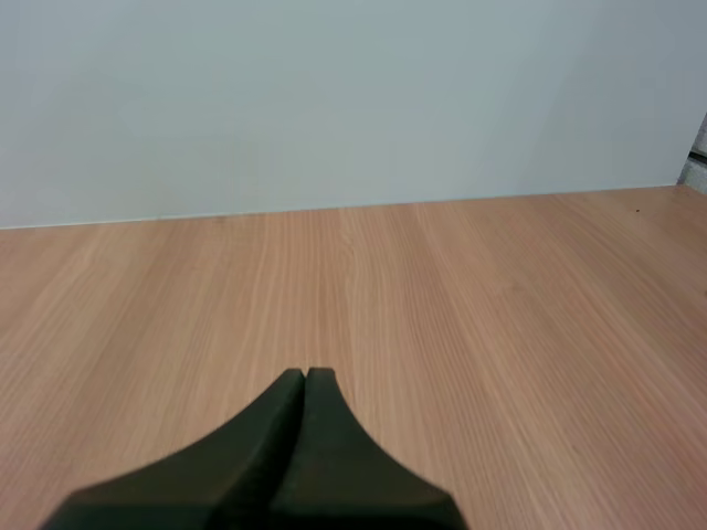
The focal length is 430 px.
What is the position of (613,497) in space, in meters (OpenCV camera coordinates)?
(0.132, 0.117, 0.218)

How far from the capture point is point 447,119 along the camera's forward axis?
1.459 ft

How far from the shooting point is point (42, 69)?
1.255ft

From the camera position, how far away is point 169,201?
1.535 ft

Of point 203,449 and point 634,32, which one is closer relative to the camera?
point 203,449

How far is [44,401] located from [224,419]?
12.3cm

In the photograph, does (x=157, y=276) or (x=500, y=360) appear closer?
(x=500, y=360)

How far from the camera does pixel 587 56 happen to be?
423 millimetres

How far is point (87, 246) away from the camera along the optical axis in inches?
17.04

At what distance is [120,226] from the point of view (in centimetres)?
46.6

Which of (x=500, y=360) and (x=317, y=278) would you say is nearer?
(x=500, y=360)

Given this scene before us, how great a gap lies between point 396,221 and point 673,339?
262 mm

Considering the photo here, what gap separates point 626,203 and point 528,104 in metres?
0.164

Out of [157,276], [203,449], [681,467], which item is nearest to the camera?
[203,449]

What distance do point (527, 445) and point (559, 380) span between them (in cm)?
5.8

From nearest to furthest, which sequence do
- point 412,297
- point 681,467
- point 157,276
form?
1. point 681,467
2. point 412,297
3. point 157,276

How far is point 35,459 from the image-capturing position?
0.242 metres

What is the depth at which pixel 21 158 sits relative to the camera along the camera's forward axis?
42.7 cm

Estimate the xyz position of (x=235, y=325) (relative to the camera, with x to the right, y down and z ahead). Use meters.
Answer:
(-0.093, 0.043, 0.331)

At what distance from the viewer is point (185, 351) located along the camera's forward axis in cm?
30.9

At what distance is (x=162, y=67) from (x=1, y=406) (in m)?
0.303

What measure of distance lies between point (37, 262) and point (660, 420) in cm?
52.7

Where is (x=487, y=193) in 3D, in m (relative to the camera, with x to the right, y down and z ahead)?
(0.153, -0.088, 0.499)
